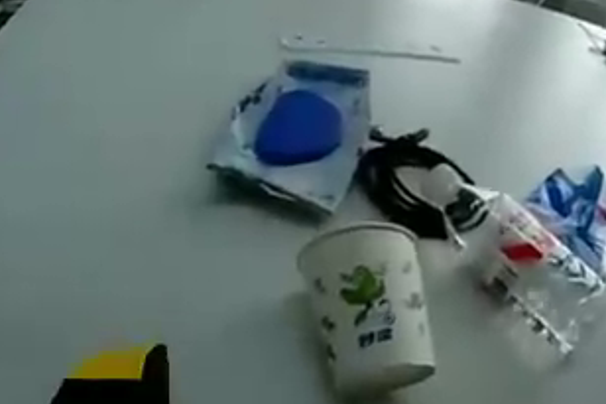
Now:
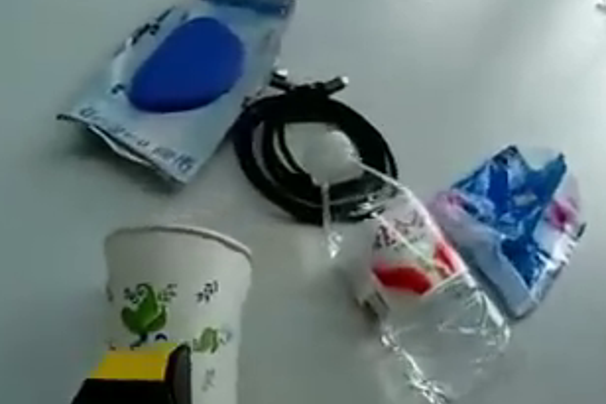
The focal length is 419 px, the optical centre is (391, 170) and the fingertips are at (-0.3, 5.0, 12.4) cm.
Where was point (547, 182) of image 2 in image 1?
[591, 189]
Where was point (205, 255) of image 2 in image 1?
[398, 242]
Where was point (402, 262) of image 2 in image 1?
[521, 240]
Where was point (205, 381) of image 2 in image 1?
[419, 331]
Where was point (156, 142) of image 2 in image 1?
[295, 187]
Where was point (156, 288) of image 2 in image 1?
[371, 268]
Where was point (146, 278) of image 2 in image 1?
[360, 262]
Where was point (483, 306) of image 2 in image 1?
[581, 267]
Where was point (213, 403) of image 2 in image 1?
[424, 348]
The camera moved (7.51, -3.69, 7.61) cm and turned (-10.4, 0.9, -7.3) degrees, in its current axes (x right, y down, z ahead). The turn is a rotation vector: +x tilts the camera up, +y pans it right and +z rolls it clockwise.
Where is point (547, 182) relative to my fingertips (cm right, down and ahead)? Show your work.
Match in image 1: (591, 189)
Lens distortion: too large to triangulate
Depth by eye ~ 32.8 cm
Right of the camera ~ 12.9 cm
Down from the camera ~ 1.0 cm
From the fingertips = (right, down, depth) - fingertips = (12.9, 1.0, 32.8) - (-0.3, 5.0, 12.4) = (13.2, -4.0, 20.4) cm
Between the fingers? no
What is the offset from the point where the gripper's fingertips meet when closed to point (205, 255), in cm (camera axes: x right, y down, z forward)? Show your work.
Match in image 1: (398, 242)
Lens distortion: too large to triangulate
Depth by eye ~ 15.8 cm
Right of the camera ~ -7.7 cm
Down from the camera ~ 3.5 cm
From the fingertips = (right, down, depth) - fingertips = (-7.7, 3.5, 15.8) - (-0.3, 5.0, 12.4) = (-7.4, -1.5, 3.4) cm
Between the fingers? no
